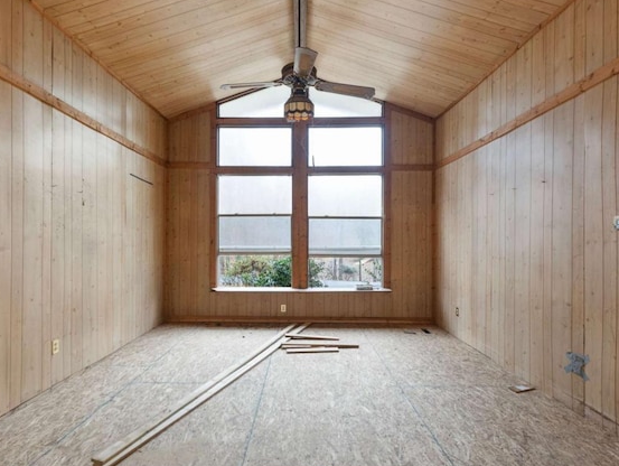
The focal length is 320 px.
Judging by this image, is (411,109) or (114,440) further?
(411,109)

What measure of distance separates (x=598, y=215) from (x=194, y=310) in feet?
15.5

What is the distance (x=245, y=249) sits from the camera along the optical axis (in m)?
4.98

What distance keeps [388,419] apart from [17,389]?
277 cm

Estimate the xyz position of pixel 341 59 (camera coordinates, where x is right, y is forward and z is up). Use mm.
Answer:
(405, 4216, 2228)

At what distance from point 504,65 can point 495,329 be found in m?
2.72

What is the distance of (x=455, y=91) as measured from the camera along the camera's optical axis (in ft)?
13.6

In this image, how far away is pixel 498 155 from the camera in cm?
345

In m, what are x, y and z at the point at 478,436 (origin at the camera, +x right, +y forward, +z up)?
(1.10, 2.05, -1.33)

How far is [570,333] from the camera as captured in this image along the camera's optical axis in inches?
97.6

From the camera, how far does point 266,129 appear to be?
5108 mm

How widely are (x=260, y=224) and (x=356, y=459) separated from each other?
3694 mm

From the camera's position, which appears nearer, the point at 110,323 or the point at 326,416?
the point at 326,416

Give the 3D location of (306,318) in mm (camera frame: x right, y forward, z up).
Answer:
(-66, 4826, -1333)

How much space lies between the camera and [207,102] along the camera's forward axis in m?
4.89

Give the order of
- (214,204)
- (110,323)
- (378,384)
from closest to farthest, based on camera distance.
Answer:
(378,384)
(110,323)
(214,204)

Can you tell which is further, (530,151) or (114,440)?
(530,151)

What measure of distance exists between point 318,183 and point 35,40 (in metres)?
3.55

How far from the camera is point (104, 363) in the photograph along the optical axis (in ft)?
10.2

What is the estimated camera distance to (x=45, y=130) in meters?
2.57

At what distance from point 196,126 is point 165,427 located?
426cm

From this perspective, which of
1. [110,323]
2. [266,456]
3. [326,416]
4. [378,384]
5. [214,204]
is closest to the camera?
[266,456]

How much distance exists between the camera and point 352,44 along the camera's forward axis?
3.81 meters
